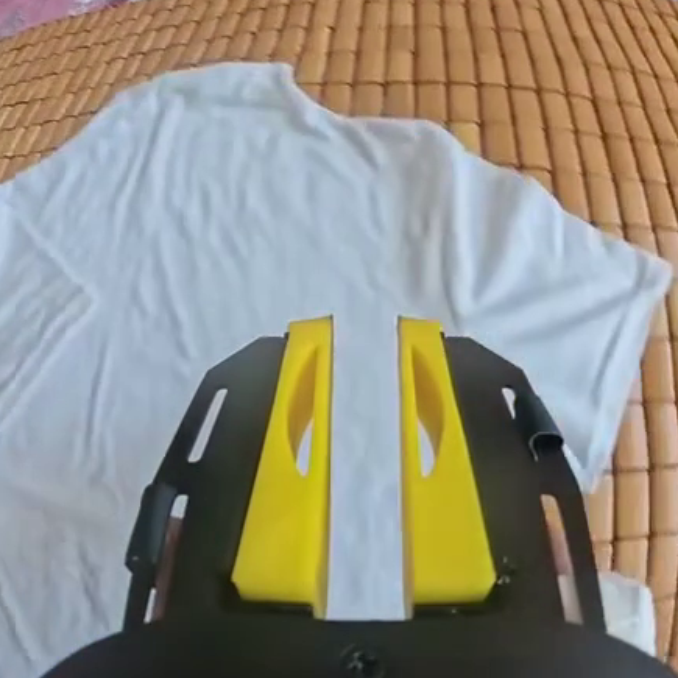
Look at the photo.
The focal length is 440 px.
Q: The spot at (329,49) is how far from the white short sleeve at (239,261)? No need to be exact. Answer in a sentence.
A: It's about 20 centimetres.
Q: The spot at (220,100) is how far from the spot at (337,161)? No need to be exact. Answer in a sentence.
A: It's about 11 centimetres.
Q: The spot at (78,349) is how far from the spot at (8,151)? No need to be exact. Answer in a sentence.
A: It's about 25 centimetres.
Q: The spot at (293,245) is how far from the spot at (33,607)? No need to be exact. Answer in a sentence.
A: It's about 30 centimetres.
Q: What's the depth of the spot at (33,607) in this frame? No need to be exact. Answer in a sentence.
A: It's 22 centimetres away.
